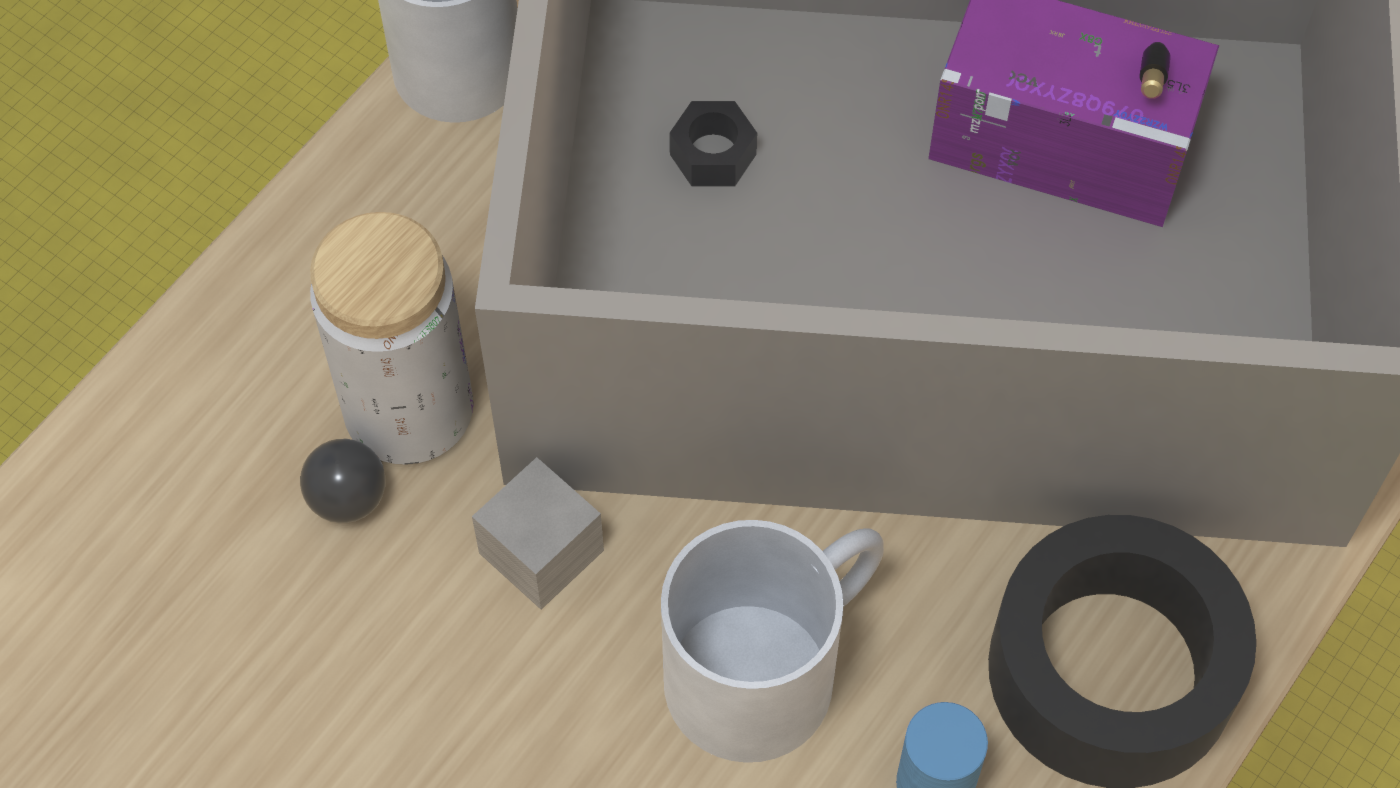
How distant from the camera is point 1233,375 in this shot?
3.340ft

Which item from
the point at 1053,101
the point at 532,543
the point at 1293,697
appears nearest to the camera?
the point at 532,543

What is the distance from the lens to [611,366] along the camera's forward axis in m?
1.056

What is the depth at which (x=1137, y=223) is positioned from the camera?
123.5cm

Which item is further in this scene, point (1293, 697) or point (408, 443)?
point (1293, 697)

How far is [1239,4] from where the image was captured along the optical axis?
1.261 meters

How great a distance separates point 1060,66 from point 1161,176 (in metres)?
0.073

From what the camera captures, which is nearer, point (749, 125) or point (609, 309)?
point (609, 309)

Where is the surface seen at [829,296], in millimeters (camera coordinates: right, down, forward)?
(64, -48, 1216)

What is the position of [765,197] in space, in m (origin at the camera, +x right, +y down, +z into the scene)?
(0.033, -0.100, 1.243)

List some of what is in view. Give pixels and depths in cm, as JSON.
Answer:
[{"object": "block", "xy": [538, 533], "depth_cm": 111.3}]

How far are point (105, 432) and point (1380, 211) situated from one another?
605 mm

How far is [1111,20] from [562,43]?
0.271 m

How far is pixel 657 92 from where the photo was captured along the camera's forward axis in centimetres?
127.2

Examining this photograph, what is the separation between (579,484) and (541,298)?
16.4 centimetres

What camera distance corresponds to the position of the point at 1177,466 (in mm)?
1096

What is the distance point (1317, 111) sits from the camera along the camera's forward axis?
1.231 m

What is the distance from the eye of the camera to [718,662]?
1125 mm
